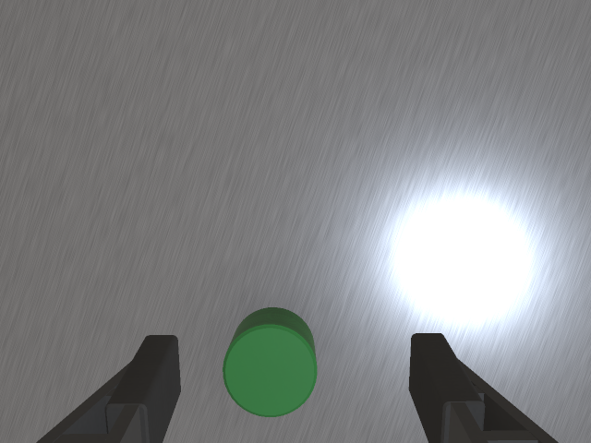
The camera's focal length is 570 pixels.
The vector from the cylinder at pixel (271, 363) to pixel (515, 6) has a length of 21.1 cm.
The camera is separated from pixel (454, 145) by 28.9 cm.
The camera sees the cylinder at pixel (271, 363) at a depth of 25.5 cm.
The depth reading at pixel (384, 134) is 28.9 cm.
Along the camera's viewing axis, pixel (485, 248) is 29.2 cm out.
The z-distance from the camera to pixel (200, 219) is 29.1 cm.
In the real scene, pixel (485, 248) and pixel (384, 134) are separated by 7.8 cm, point to point.
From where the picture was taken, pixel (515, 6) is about 28.5 cm away.
